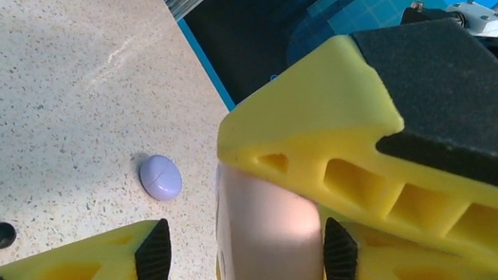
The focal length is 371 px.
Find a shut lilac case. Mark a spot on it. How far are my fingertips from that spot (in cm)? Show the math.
Where the fingertips would meet: at (247, 240), depth ≈ 9.3 cm
Shut lilac case: at (160, 177), depth ≈ 36.9 cm
Forward = object depth - fingertip depth = 36.9 - 9.3 = 27.6 cm
Right of the fingertips ≈ -8.3 cm
Down from the fingertips ≈ 3.9 cm
Distance = √(forward² + right² + down²) = √(27.6² + (-8.3)² + 3.9²) = 29.1 cm
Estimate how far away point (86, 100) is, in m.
0.37
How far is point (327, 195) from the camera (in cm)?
7.2
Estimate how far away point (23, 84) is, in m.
0.32
